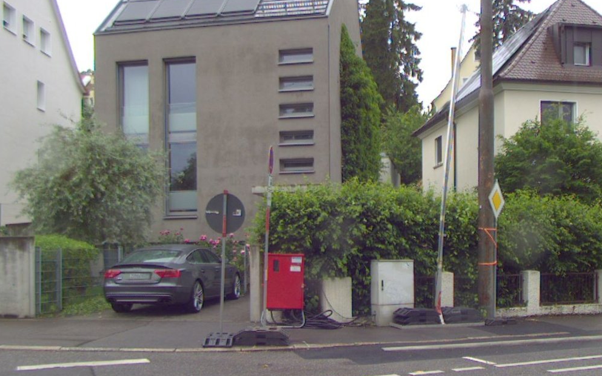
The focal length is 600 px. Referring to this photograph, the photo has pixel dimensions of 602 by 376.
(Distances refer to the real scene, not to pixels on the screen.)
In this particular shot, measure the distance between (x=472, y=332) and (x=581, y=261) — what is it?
7020 millimetres

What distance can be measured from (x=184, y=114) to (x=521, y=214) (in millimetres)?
11391

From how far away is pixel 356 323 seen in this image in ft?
36.2

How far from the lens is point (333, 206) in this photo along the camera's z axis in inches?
455

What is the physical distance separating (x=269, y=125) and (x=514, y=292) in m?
9.20

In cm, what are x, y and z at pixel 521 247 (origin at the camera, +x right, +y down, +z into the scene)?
(492, 126, 1301)

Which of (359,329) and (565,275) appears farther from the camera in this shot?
(565,275)

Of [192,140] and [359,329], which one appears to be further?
[192,140]

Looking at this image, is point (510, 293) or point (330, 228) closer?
point (330, 228)

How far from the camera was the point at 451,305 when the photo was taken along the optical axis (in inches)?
444

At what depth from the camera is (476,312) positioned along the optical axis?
12.1m

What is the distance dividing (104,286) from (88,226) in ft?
13.6

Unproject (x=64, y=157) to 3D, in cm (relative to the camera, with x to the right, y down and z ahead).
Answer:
(-566, -66, 1496)

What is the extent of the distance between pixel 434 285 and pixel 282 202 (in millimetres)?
3331

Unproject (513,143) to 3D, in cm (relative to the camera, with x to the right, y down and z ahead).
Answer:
(715, -145, 1984)

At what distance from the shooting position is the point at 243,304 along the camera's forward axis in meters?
13.0

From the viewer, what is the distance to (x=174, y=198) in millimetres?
19839

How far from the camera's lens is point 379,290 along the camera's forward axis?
11.1 metres

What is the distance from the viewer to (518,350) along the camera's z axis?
8.57 meters

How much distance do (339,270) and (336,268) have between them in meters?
0.08

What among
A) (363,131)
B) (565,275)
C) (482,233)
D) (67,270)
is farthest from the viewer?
(363,131)

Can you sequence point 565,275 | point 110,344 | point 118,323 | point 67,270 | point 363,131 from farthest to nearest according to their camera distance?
point 363,131 → point 565,275 → point 67,270 → point 118,323 → point 110,344

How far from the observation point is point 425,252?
12.4 metres
